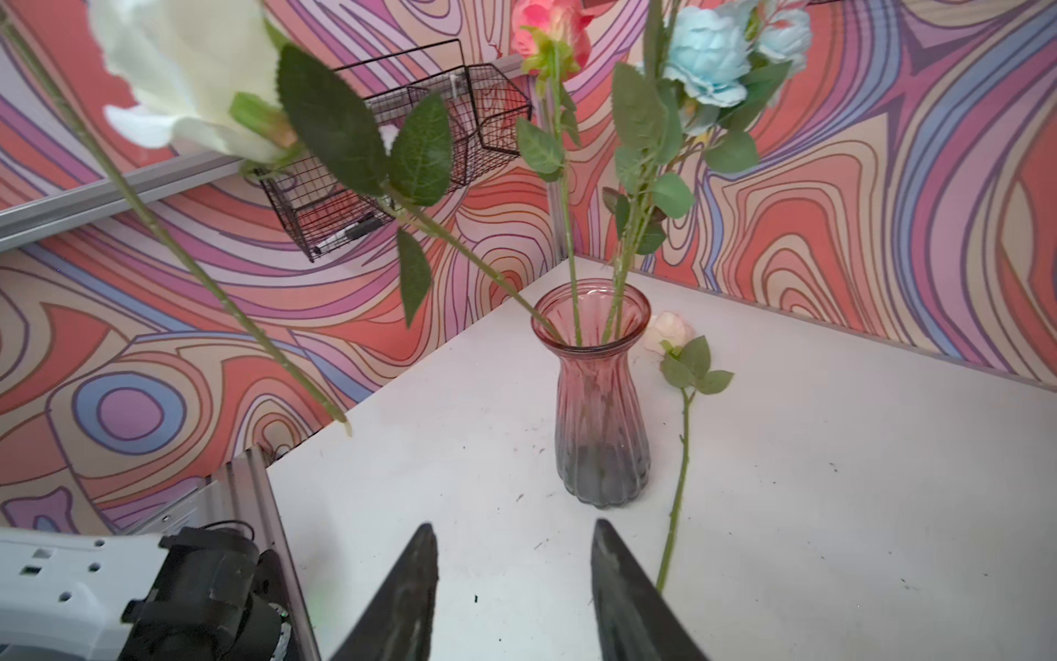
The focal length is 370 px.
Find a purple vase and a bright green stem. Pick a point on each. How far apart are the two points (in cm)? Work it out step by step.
Purple vase: pixel (600, 430), depth ≈ 33.9 cm
Bright green stem: pixel (688, 397), depth ≈ 48.8 cm
Difference in the image plane ≈ 15.5 cm
Depth difference = 48.8 - 33.9 = 14.9 cm
Straight-line distance = √(difference in the image plane² + depth difference²) = √(15.5² + 14.9²) = 21.5 cm
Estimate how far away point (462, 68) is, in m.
0.602
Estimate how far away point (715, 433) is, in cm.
43.9
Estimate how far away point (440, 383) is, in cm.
62.3
